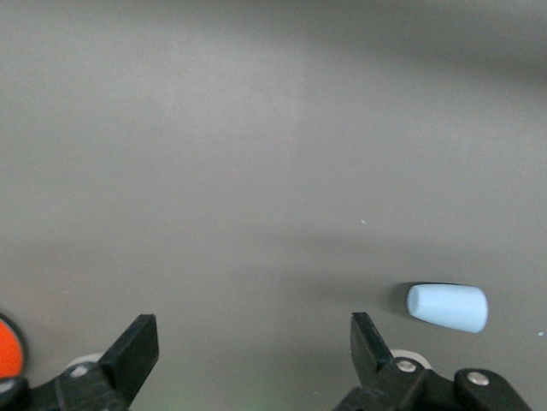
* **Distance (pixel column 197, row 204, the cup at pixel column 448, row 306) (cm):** 45
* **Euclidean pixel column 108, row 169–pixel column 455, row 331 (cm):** 70
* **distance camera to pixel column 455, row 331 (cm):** 62
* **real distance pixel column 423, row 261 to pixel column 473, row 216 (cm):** 12
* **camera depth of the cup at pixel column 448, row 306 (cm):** 55
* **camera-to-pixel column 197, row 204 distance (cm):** 57
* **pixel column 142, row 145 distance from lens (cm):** 55
